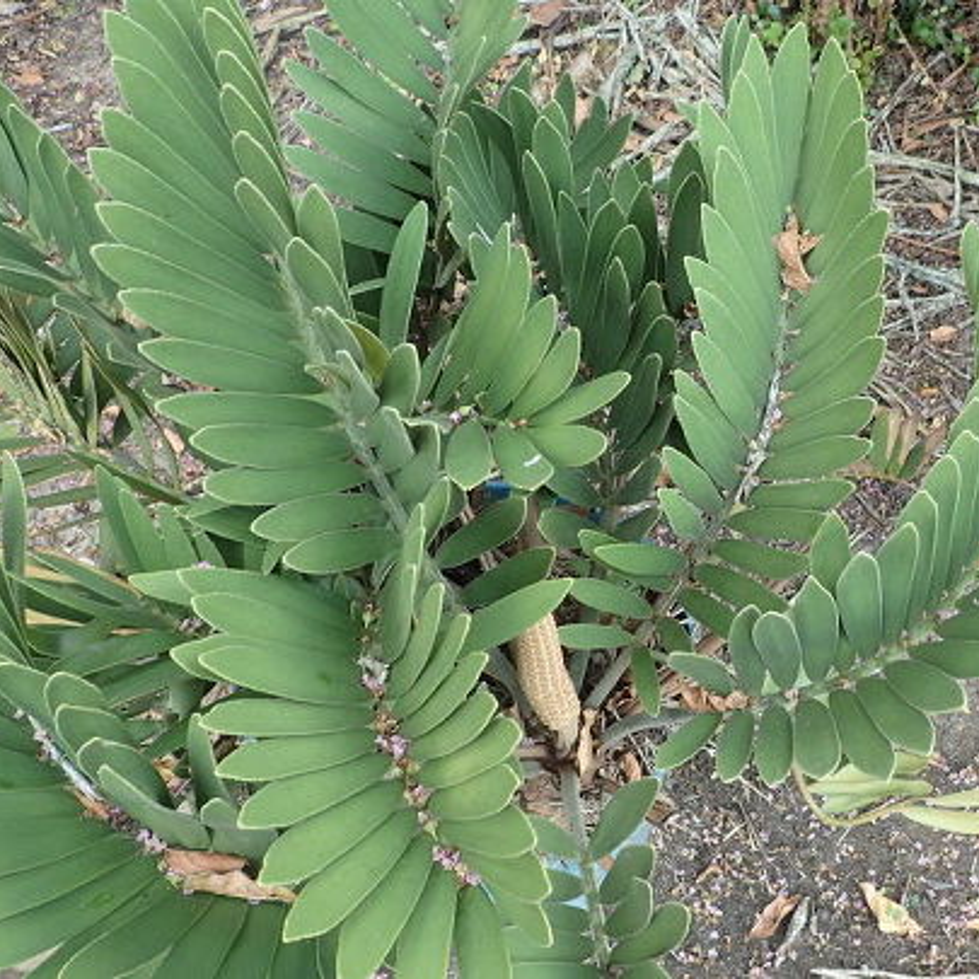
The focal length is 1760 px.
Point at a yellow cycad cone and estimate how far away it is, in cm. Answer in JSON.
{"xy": [547, 680], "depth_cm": 121.5}
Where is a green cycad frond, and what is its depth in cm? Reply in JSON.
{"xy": [772, 329], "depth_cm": 112.3}
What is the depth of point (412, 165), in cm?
121.5
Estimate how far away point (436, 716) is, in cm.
96.8
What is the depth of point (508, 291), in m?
1.011
